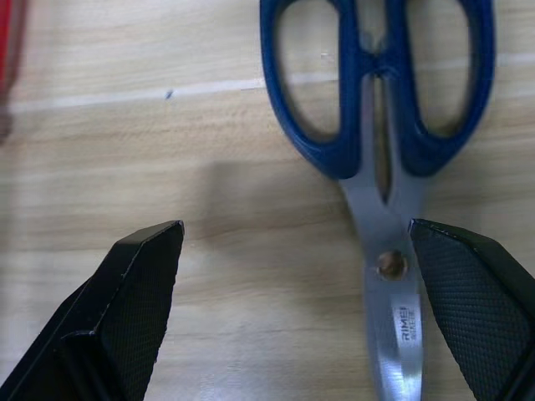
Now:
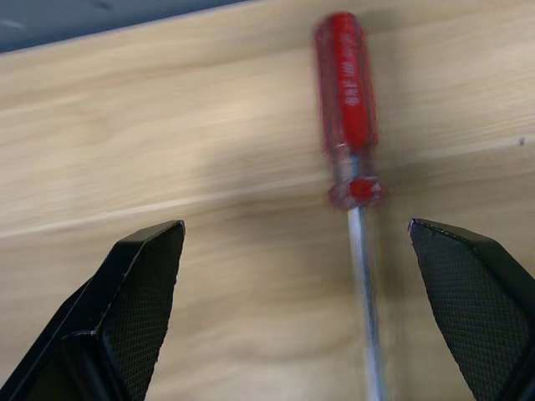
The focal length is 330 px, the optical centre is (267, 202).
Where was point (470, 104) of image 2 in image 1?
[129, 49]
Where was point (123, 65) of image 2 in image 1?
out of view
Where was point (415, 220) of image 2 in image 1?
on the gripper
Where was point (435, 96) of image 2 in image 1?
[99, 38]
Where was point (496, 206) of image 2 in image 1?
[121, 152]
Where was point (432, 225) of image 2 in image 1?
on the gripper
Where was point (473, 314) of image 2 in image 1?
on the gripper
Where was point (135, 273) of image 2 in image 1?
on the gripper
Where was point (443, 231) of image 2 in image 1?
on the gripper
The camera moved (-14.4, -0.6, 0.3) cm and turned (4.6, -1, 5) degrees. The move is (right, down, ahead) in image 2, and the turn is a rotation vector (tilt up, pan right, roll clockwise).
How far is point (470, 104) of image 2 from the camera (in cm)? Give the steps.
Same point in image 1: (129, 49)
Lens distortion: small
With the camera's turn undone = (129, 49) rotated by (-4.6, 1, -5) degrees = (129, 93)
Parallax in x = 129 - 470 = -341 px
Pixels from centre = 129 - 267 = -138 px
Depth = (focal length * move right - pixels from centre * move ahead) / parallax = (330 * (-14.4) - (-138) * 0.3) / (-341) = (-4752 - (-41.4)) / (-341) = -4710.6 / (-341) = 13.8 cm
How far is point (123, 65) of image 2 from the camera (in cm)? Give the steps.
Same point in image 1: out of view, so can't triangulate
Depth by eye ≈ 16.5 cm
